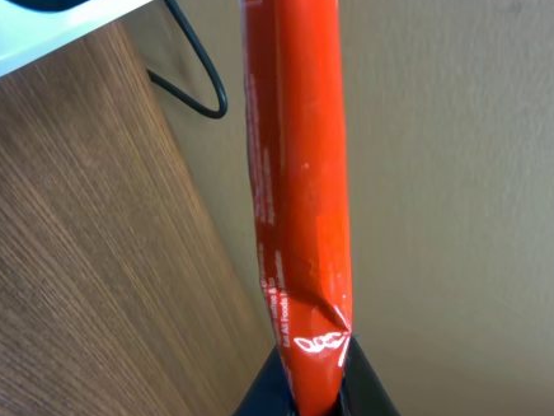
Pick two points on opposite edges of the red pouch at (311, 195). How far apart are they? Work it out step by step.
Real size ≈ 1.4 cm
Edge pixels: (253, 199), (345, 194)
Apparent size = sqrt((345 - 253)^2 + (199 - 194)^2) = 92 px
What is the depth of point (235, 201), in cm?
30.6
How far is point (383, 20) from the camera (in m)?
0.202
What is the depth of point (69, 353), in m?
0.182
